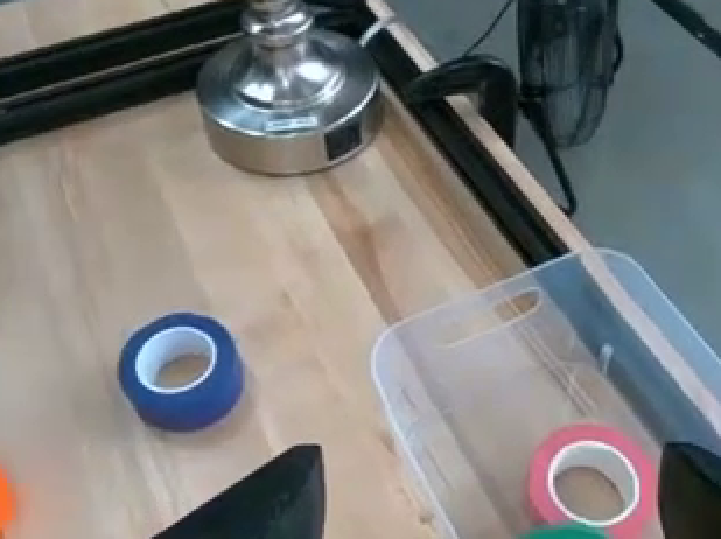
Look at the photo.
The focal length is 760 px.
the blue roll at (x=192, y=404) camera range	15 inches
the pink roll at (x=582, y=446) camera depth	14 inches
distance from the pink roll at (x=582, y=446) to the blue roll at (x=192, y=404)	8 inches
estimated width of the blue roll at (x=192, y=404)	2 inches
